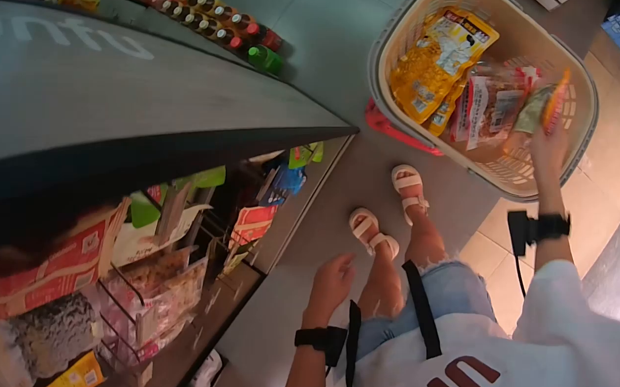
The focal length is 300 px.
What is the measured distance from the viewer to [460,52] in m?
0.436

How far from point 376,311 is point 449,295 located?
20.2 cm

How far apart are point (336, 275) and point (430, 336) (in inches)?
7.15

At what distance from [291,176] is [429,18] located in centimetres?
58.1

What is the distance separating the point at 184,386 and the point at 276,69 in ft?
3.555

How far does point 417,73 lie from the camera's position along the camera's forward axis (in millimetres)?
518

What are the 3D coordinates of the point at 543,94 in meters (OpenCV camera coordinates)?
(0.367, -0.167, 0.362)

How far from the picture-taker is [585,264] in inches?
48.94

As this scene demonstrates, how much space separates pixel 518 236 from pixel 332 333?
12.47 inches

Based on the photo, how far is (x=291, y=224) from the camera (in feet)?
3.701

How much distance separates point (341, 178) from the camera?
3.980 ft

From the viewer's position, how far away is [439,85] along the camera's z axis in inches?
18.68

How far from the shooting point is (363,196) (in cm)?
117.2

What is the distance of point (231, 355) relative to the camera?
1.557 meters

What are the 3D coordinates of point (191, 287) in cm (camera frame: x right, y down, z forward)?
(-24.5, 18.1, 55.3)

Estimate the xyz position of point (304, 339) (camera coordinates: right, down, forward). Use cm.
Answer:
(-1.8, 21.5, 41.6)

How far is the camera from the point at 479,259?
119.3cm
